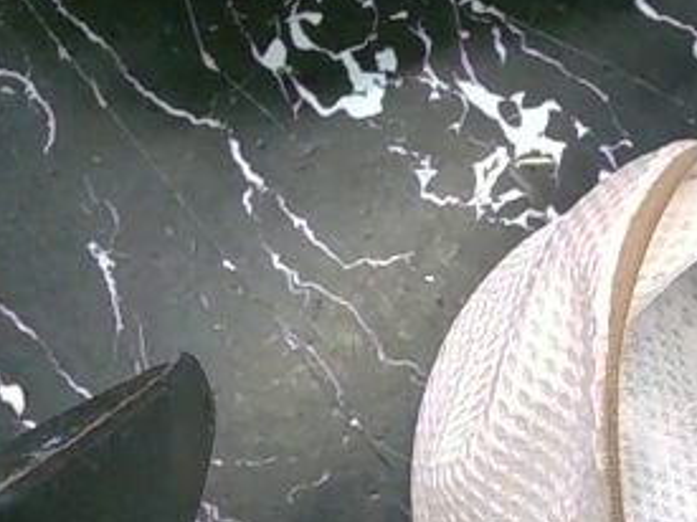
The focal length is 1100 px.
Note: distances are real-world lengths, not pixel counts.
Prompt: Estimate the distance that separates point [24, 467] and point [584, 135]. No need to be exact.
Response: 25 cm

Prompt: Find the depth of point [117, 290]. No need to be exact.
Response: 33 cm

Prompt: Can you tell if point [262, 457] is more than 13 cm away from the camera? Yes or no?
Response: yes

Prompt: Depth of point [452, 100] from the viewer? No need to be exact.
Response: 34 cm

